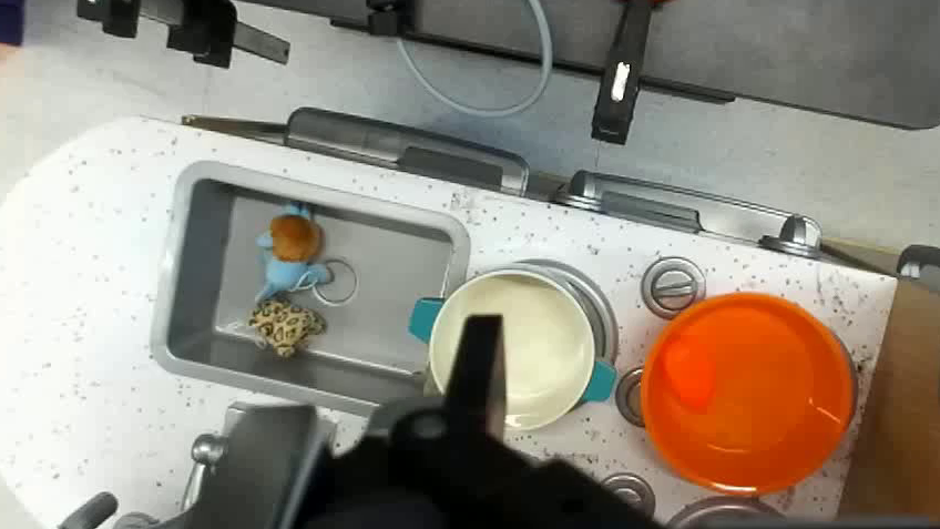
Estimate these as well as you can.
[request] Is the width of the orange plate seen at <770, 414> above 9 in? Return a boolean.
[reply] False
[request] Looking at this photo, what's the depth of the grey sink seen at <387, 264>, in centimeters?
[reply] 74.4 cm.
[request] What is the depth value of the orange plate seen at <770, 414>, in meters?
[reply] 0.674 m.
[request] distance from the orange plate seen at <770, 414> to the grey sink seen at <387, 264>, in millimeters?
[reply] 364 mm.
